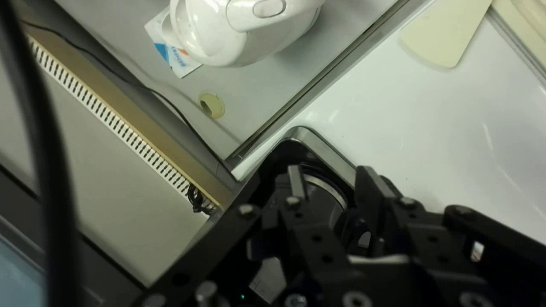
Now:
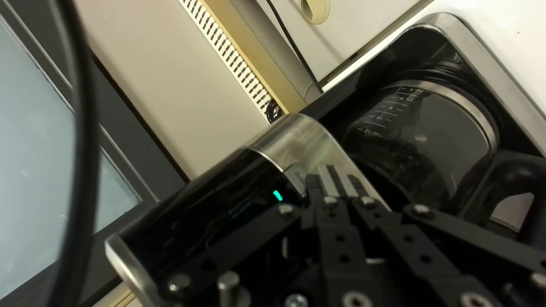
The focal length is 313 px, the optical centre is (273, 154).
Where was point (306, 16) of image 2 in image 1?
[206, 113]
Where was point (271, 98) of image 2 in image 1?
[189, 182]
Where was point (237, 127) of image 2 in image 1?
[163, 214]
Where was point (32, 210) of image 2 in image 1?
out of view
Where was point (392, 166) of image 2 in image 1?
hidden
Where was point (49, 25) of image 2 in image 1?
out of view
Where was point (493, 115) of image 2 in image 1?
[341, 188]
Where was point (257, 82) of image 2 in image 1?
[174, 172]
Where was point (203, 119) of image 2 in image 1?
[132, 215]
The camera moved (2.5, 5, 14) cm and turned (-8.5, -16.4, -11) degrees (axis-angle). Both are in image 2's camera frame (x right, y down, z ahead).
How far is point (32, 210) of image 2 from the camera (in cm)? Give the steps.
In image 1: out of view, so can't triangulate
Depth ~ 47.3 cm
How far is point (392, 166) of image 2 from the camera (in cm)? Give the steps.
In image 1: hidden, so can't triangulate
Depth ~ 25.2 cm
